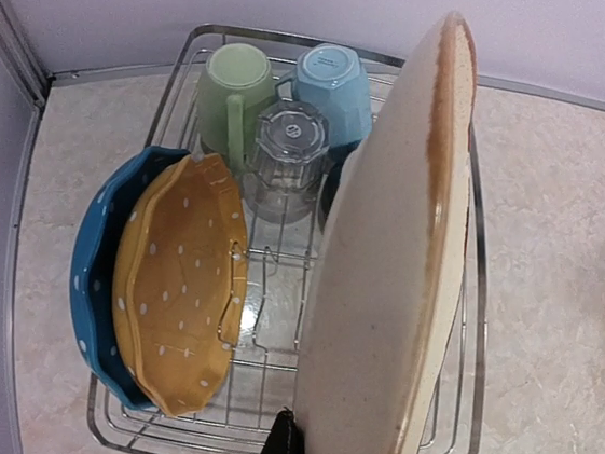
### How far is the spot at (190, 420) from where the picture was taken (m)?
Roughly 0.327m

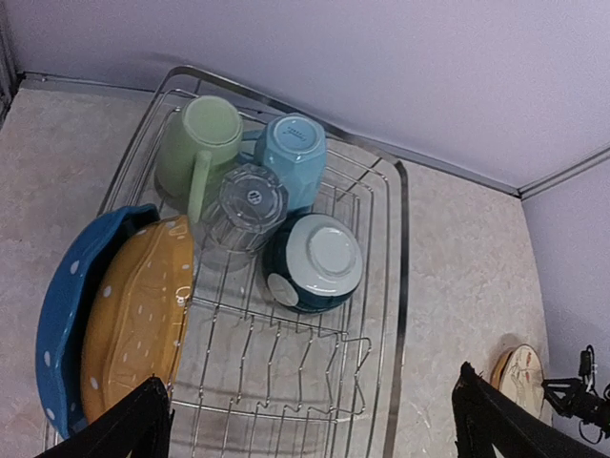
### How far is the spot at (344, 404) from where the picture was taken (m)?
Roughly 0.388m

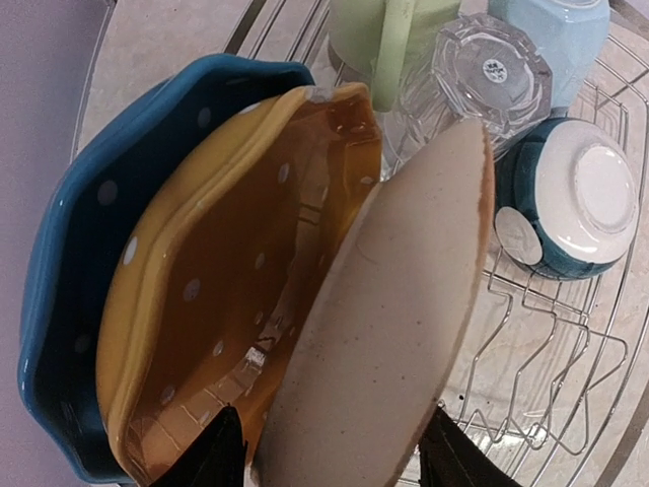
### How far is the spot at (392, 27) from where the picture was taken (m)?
Roughly 0.152m

